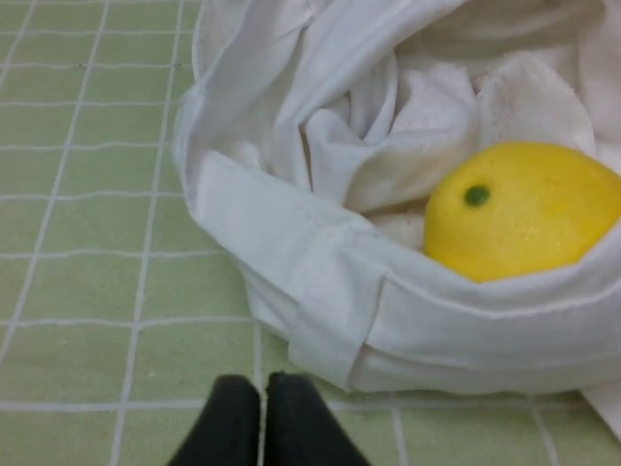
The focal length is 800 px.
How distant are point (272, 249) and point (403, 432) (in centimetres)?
8.2

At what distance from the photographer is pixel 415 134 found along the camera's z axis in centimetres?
29.1

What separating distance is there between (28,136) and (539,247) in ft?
0.89

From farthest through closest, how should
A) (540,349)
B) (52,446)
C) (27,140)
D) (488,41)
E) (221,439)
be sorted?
(27,140), (488,41), (52,446), (540,349), (221,439)

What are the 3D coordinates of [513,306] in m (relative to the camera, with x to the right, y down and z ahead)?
(0.055, 0.020, 0.223)

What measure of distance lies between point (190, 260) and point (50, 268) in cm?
5.9

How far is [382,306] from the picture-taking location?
23.2 centimetres

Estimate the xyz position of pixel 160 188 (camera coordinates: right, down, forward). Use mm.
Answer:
(-71, -21, 374)

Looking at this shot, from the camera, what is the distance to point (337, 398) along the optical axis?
287mm

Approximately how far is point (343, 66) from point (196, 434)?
8.53 inches

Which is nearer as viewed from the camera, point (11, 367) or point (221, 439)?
point (221, 439)

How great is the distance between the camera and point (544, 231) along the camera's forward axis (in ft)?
0.77

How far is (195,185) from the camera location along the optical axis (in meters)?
0.27

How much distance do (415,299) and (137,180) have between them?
7.65 inches

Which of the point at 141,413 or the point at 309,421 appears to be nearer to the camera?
the point at 309,421

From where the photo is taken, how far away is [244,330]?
310 mm

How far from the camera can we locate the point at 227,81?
0.972ft

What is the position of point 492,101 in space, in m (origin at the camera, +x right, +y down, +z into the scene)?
(0.067, -0.049, 0.305)

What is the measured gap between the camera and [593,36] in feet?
0.99

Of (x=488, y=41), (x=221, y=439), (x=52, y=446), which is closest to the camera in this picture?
(x=221, y=439)

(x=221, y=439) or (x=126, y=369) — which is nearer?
(x=221, y=439)

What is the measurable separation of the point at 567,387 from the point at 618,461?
0.04m

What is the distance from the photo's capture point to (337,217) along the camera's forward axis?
242 mm
